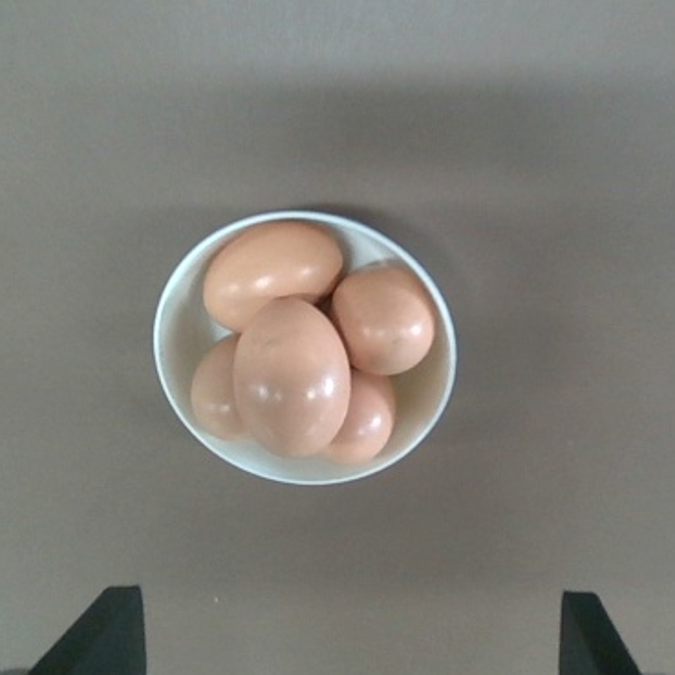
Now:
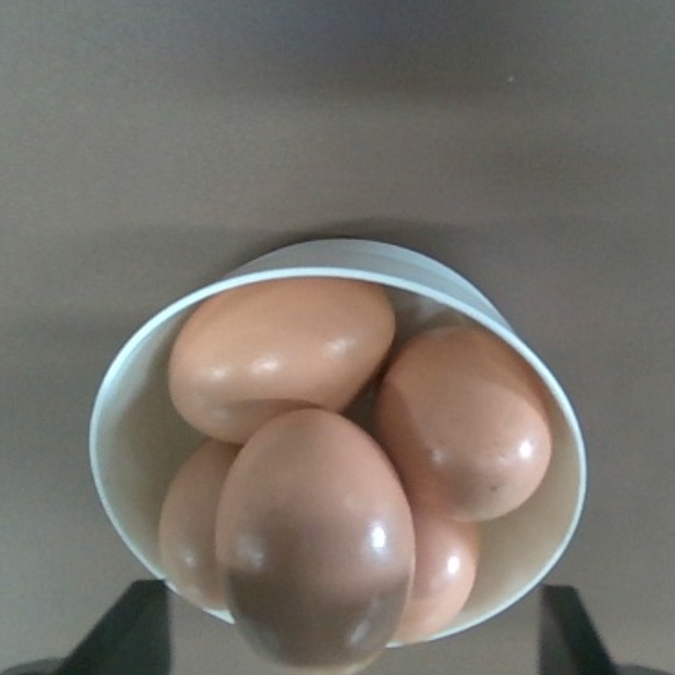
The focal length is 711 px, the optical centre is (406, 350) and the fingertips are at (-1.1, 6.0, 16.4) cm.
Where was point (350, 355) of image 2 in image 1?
[314, 277]
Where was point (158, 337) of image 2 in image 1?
[198, 263]
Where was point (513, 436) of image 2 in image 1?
[410, 318]
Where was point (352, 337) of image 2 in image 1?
[315, 266]
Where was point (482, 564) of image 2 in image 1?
[395, 424]
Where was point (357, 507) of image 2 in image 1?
[318, 354]
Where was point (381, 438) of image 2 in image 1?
[332, 320]
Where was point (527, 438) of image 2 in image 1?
[419, 321]
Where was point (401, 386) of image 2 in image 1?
[344, 292]
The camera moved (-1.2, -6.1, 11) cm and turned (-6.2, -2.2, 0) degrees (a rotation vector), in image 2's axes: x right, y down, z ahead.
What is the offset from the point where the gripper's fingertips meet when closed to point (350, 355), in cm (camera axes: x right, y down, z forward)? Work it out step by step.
Match in image 1: (314, 277)
Lens distortion: small
With the camera's turn undone = (314, 277) rotated by (6.2, 2.2, 0) degrees = (340, 199)
Parallax in y = 199 - 355 = -156 px
Pixels from centre = 199 - 350 = -151 px
Depth = (focal length * move down - pixels from centre * move ahead) / parallax = (711 * (-6.1) - (-151) * 11) / (-156) = (-4337.1 - (-1661)) / (-156) = -2676.1 / (-156) = 17.2 cm
Right of the camera = (x - centre x) * depth / focal length = (350 - 406) * 17.2 / 711 = -1.4 cm
Down from the camera = (y - centre y) * depth / focal length = (355 - 350) * 17.2 / 711 = 0.1 cm
Offset = (right, down, depth) - fingertips = (-1.4, 0.1, 17.2) - (-1.1, 6.0, 16.4) = (-0.3, -5.9, 0.8) cm
Between the fingers? no
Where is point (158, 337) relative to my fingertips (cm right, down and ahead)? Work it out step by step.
Match in image 1: (198, 263)
Lens distortion: small
With the camera's turn undone = (198, 263) rotated by (6.2, 2.2, 0) degrees = (224, 185)
Parallax in y = 185 - 337 = -152 px
Pixels from centre = 185 - 350 = -165 px
Depth = (focal length * move down - pixels from centre * move ahead) / parallax = (711 * (-6.1) - (-165) * 11) / (-152) = (-4337.1 - (-1815)) / (-152) = -2522.1 / (-152) = 16.6 cm
Right of the camera = (x - centre x) * depth / focal length = (158 - 406) * 16.6 / 711 = -5.8 cm
Down from the camera = (y - centre y) * depth / focal length = (337 - 350) * 16.6 / 711 = -0.3 cm
Offset = (right, down, depth) - fingertips = (-5.8, -0.3, 16.6) - (-1.1, 6.0, 16.4) = (-4.7, -6.3, 0.2) cm
Between the fingers? no
